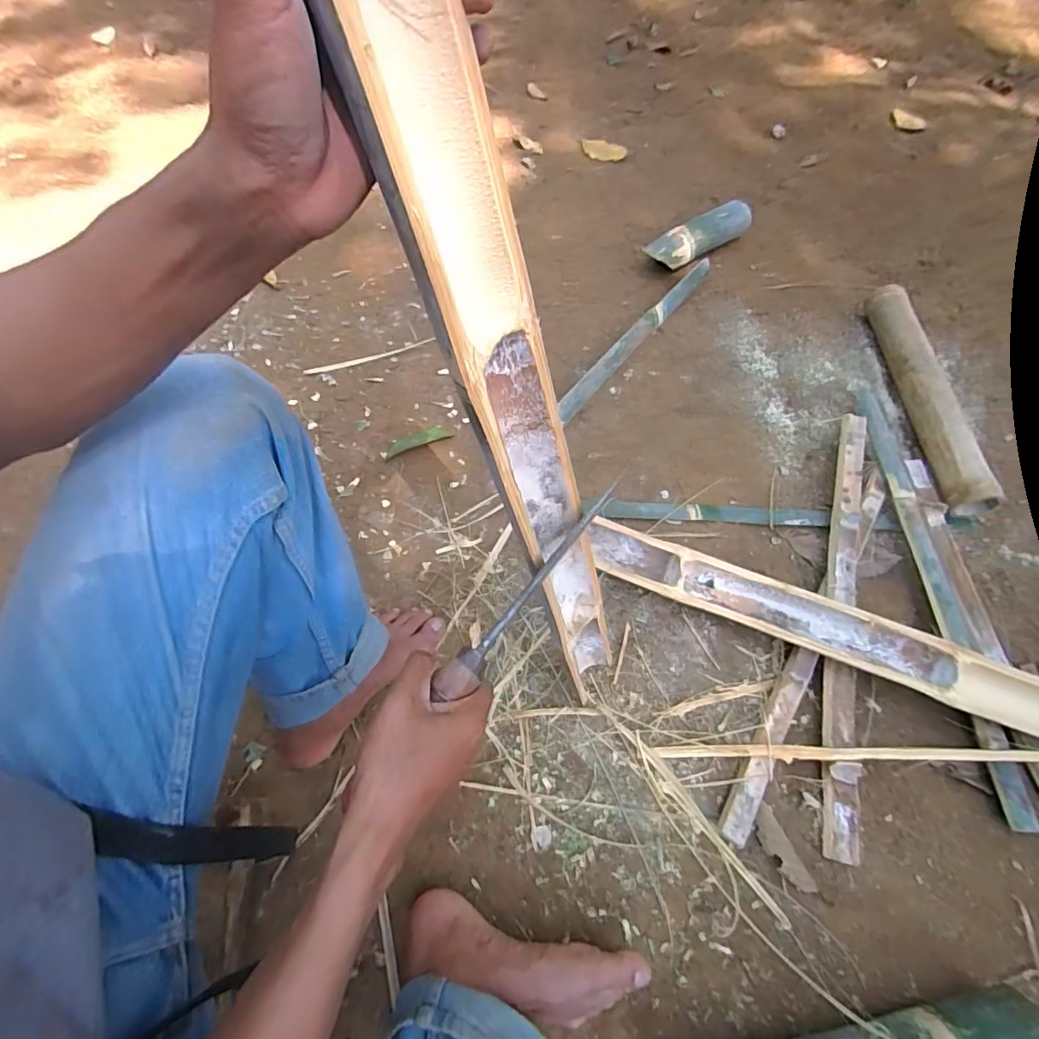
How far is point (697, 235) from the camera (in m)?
1.104
